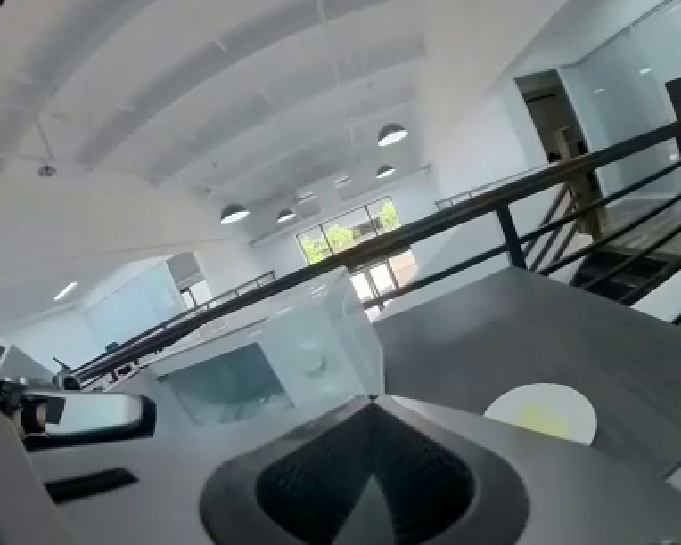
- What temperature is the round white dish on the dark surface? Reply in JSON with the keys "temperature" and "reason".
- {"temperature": null, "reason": "A photo can't show how hot or cold the dish is."}
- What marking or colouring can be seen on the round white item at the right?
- It has a pale yellow patch on it.
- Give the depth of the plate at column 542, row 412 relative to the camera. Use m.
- 0.29m
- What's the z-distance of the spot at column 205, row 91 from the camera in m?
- 3.34m
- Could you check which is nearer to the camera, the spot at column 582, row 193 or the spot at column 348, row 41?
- the spot at column 582, row 193
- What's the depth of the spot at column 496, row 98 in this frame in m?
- 3.08m
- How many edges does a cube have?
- A cube has 12 edges.
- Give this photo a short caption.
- Tilted robot view of a bright upper-floor space
